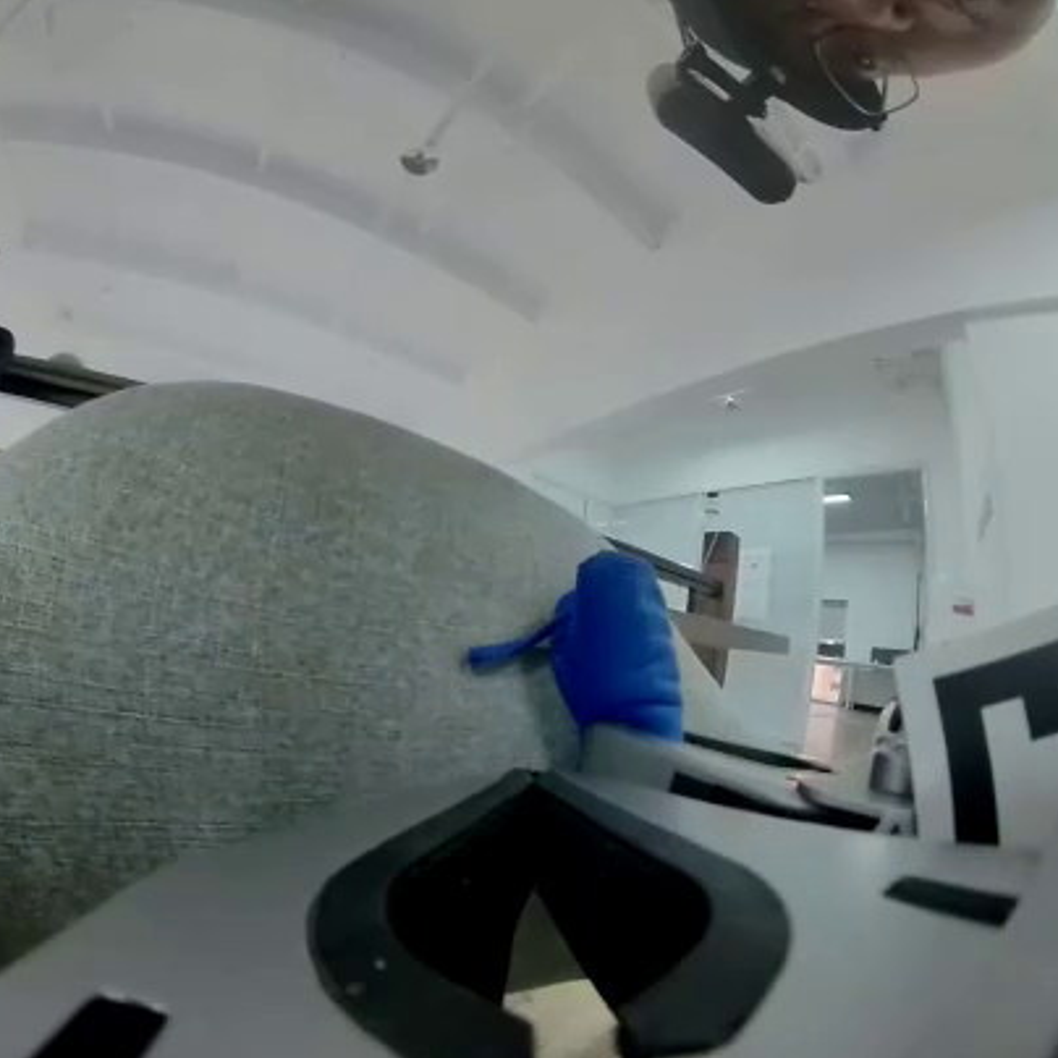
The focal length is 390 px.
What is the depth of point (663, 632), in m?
0.166
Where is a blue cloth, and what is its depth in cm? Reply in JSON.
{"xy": [608, 632], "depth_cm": 16.3}
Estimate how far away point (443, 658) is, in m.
0.141
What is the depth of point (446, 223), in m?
2.493
